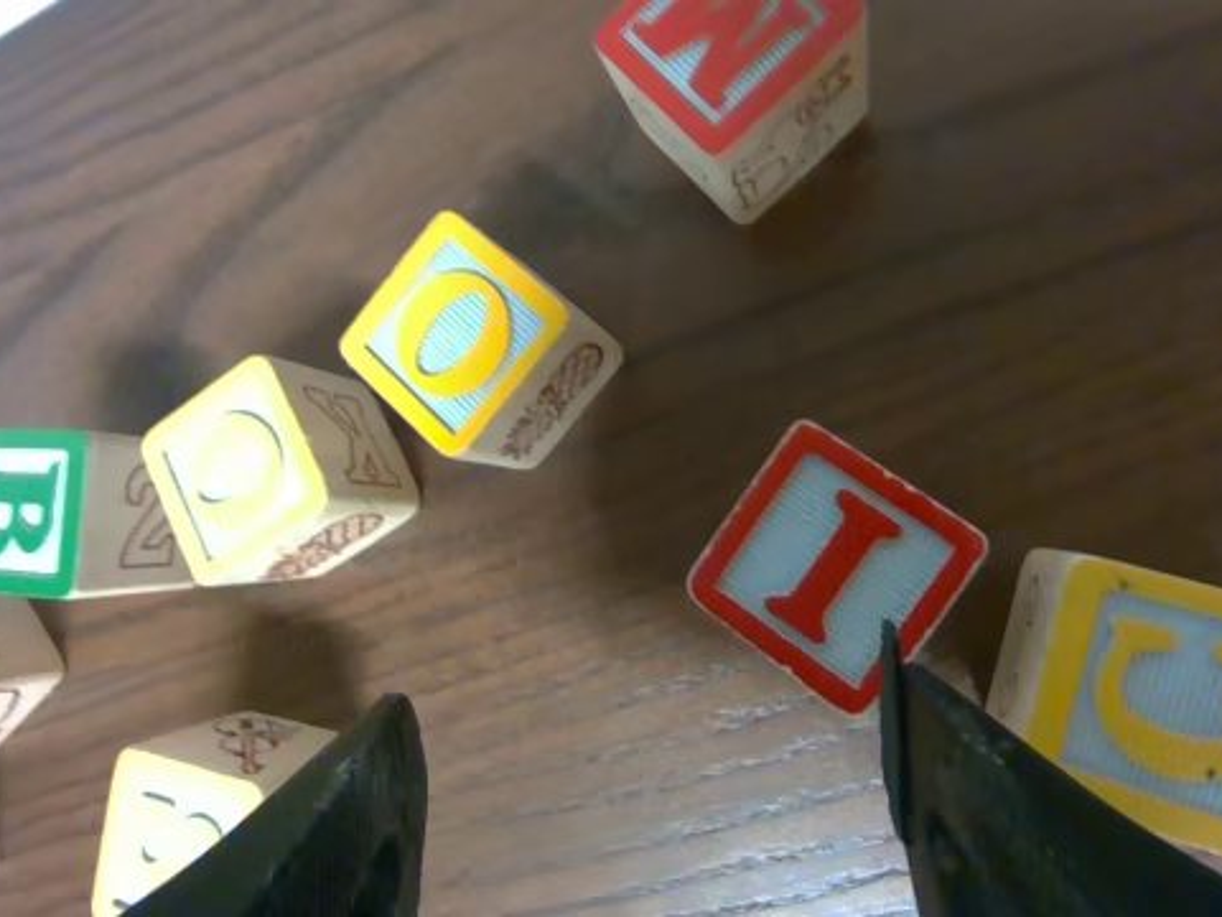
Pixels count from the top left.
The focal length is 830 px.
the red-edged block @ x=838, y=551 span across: 2.9 cm.
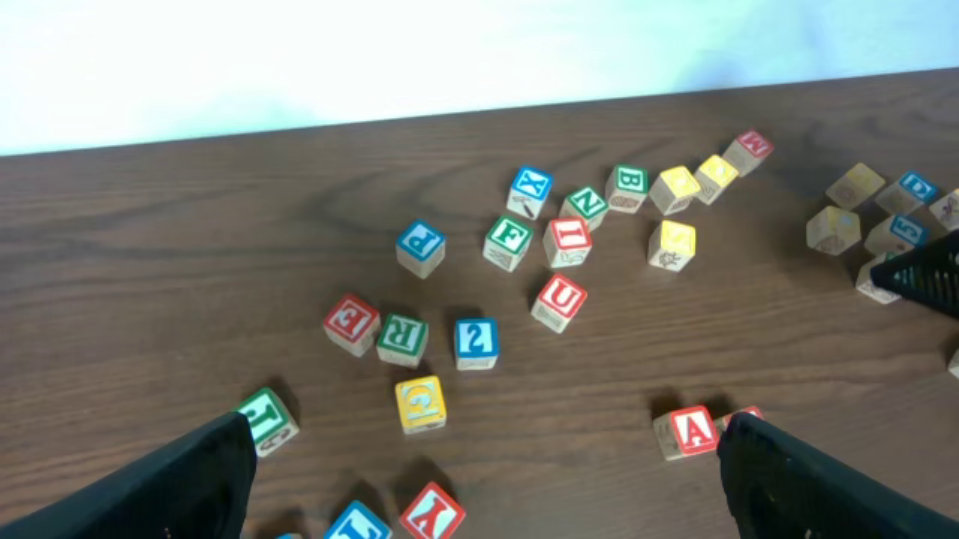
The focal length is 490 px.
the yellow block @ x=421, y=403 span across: 3.0 cm.
